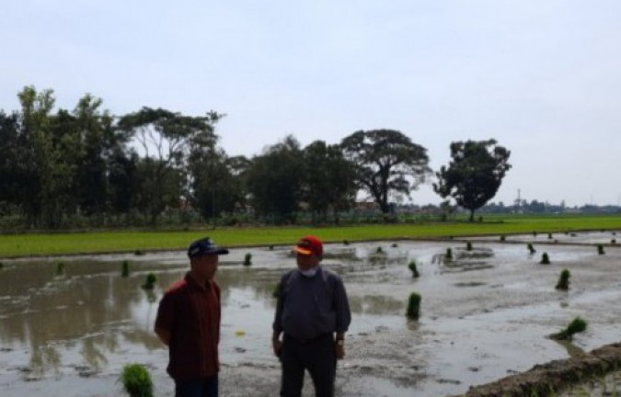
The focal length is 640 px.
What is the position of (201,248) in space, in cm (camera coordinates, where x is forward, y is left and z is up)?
(428, 74, -34)

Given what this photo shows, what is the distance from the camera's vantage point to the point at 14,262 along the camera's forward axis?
24013mm

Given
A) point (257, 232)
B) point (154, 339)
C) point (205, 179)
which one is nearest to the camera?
point (154, 339)

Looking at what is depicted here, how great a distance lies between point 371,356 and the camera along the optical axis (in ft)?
28.4

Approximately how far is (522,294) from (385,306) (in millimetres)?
3951

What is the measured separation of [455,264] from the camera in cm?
2413

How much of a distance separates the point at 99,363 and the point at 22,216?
4708 cm

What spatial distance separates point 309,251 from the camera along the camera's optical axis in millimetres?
4772

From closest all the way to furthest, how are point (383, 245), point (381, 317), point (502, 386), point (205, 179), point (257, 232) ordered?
point (502, 386) → point (381, 317) → point (383, 245) → point (257, 232) → point (205, 179)

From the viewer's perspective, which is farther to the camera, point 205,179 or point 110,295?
point 205,179

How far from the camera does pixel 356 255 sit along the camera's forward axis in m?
28.7

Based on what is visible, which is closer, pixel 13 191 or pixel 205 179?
pixel 13 191

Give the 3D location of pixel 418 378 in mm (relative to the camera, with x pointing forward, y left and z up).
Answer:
(7562, -1271, -2129)

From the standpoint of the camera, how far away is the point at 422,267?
2259 centimetres

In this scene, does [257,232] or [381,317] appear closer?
[381,317]

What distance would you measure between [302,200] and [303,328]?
65.9 metres

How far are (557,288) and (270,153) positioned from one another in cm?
5482

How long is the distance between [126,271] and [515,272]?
12237 millimetres

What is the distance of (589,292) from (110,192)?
4634 centimetres

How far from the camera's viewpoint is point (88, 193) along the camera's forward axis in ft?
178

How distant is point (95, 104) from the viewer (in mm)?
56229

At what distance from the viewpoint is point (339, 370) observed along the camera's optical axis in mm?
7791

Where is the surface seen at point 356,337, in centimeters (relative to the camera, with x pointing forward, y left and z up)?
(993, -71, -217)
